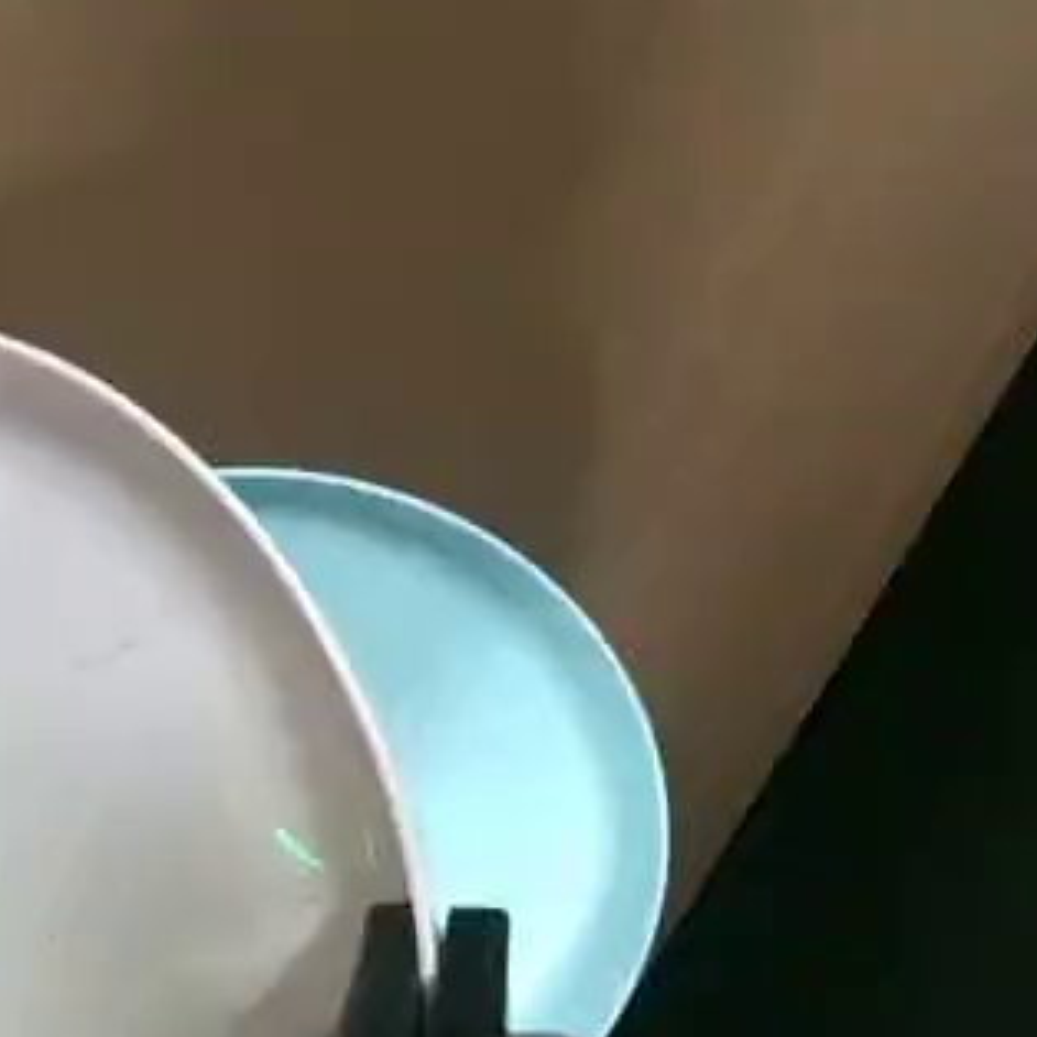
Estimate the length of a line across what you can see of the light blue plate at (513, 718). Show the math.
Physical size: about 12.1 cm
Edge pixels: (383, 490), (629, 987)
Size in the image = sqrt((629 - 383)^2 + (987 - 490)^2) = 555 px
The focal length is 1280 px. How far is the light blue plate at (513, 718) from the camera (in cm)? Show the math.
Depth = focal length * physical size / size in the image = 1280 * 12.1 / 555 = 27.9 cm
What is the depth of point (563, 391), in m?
0.394
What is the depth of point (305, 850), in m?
0.159
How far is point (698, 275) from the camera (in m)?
0.414
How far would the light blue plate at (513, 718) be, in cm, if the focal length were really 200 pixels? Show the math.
Depth = focal length * physical size / size in the image = 200 * 12.1 / 555 = 4.4 cm
